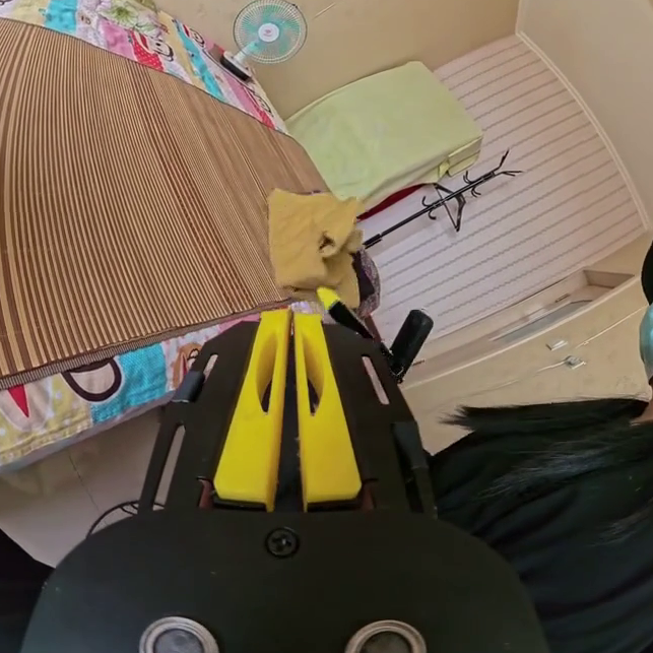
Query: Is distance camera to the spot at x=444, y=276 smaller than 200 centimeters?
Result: No
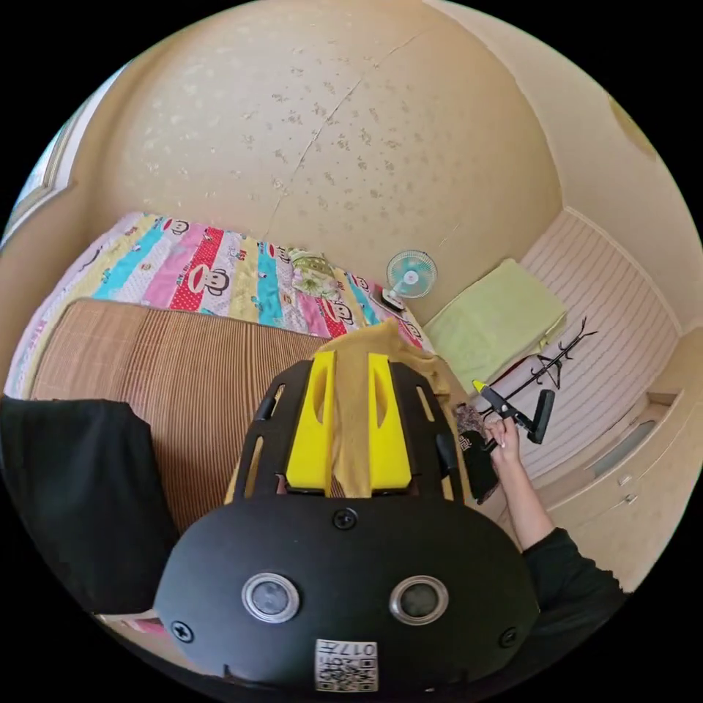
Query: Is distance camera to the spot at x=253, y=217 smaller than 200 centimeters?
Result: Yes
